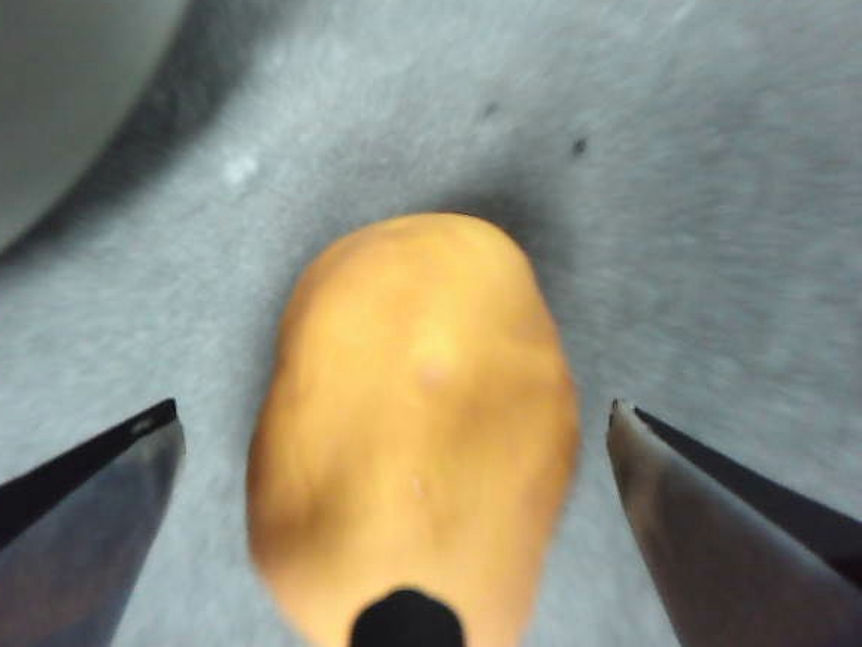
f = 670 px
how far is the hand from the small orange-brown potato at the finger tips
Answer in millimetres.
30 millimetres
